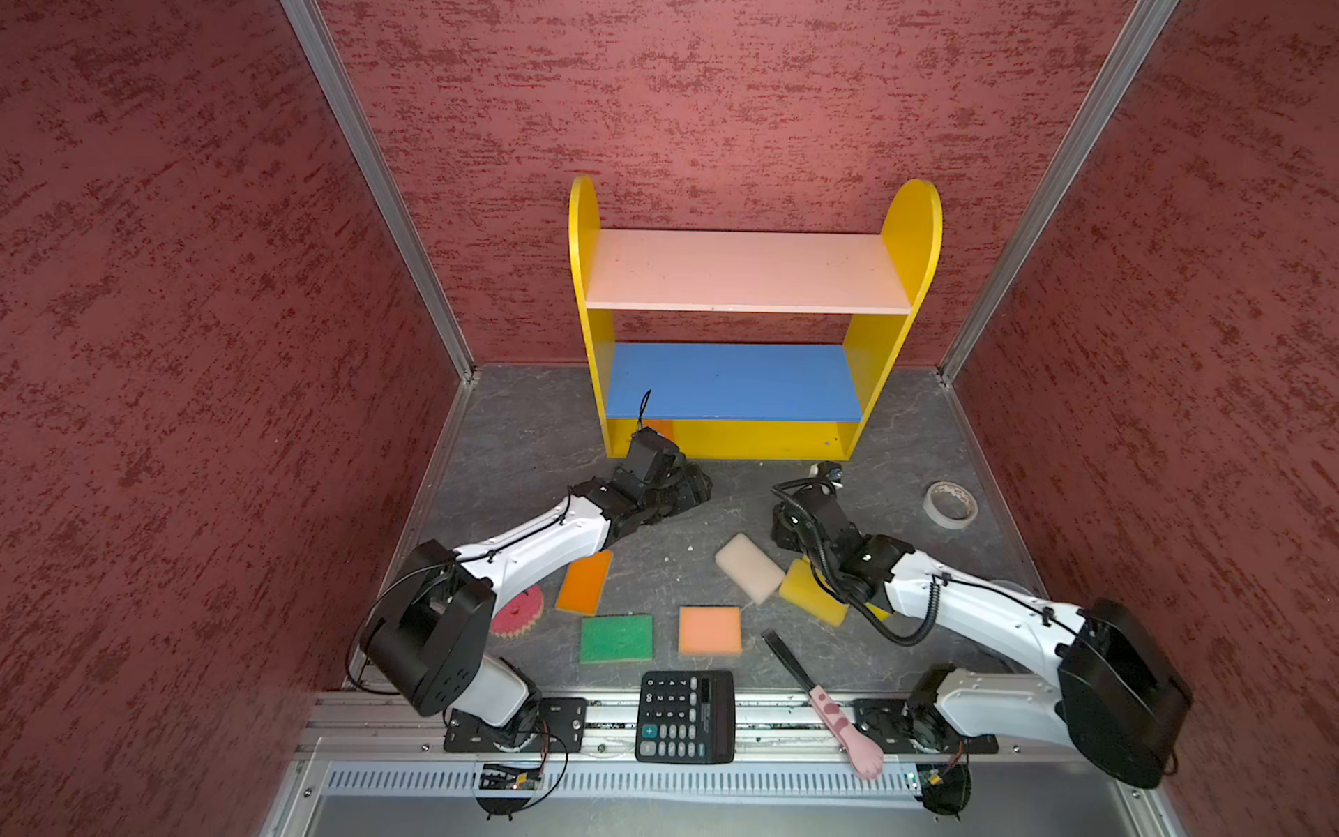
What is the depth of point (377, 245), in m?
0.93
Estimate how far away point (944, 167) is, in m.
0.90
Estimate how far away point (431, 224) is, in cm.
98.7
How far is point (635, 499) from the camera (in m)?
0.67
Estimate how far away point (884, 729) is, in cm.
74.5
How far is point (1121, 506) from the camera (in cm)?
78.1
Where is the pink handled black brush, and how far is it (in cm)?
(868, 760), 70.0 cm
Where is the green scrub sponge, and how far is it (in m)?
(603, 637), 0.823 m
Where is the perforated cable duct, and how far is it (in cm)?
(343, 782), 70.8 cm
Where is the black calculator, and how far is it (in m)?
(685, 716), 0.743 m
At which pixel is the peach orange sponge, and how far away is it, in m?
(701, 630), 0.820 m
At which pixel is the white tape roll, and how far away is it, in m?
(947, 505), 1.001 m
